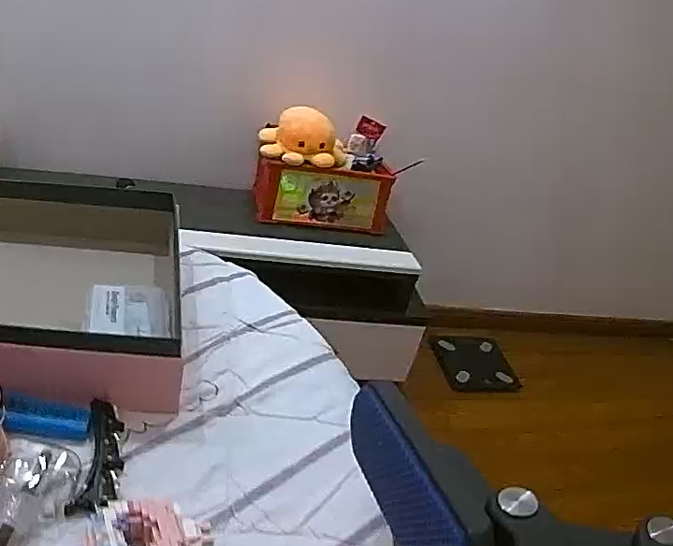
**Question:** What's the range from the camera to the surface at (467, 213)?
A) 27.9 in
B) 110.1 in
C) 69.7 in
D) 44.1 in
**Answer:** C

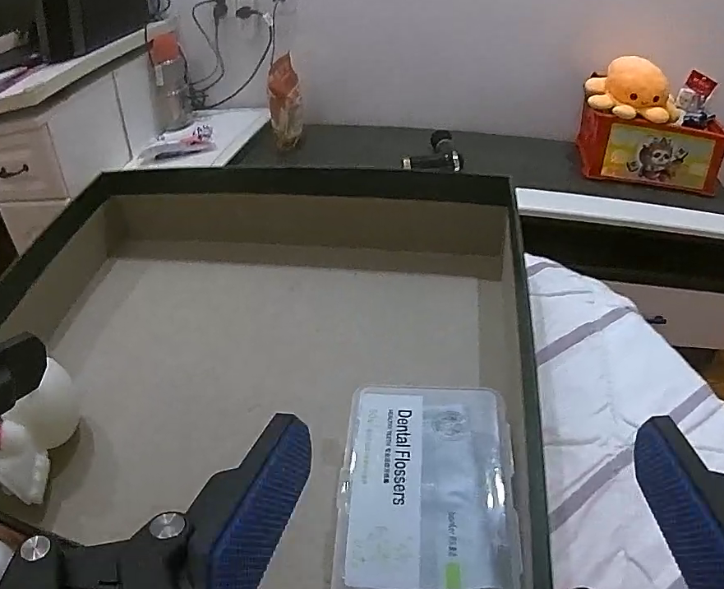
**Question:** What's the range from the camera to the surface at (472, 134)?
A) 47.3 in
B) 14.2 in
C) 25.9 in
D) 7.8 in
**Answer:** A

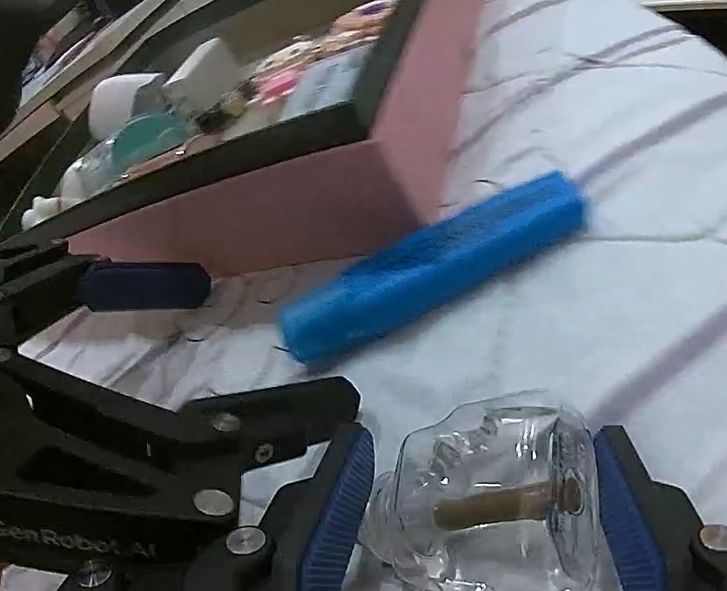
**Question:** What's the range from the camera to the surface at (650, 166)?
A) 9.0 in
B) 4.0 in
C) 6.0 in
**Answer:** C

